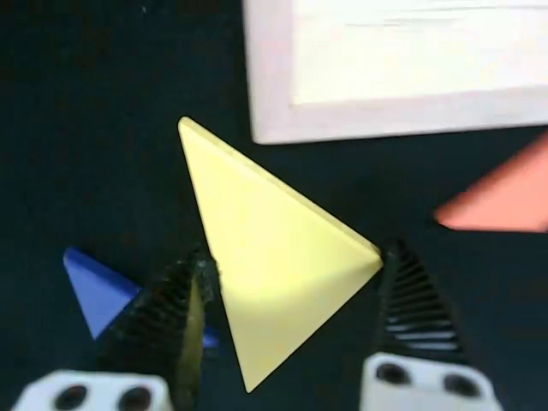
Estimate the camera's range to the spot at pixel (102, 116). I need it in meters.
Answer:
Maybe 0.114 meters.
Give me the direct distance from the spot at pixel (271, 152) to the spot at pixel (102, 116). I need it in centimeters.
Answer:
It's about 5.1 centimeters.
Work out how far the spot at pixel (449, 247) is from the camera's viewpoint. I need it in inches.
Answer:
Roughly 5.7 inches.
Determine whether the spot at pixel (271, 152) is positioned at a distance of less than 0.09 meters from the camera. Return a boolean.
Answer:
False
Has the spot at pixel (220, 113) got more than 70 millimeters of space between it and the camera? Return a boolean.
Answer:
True
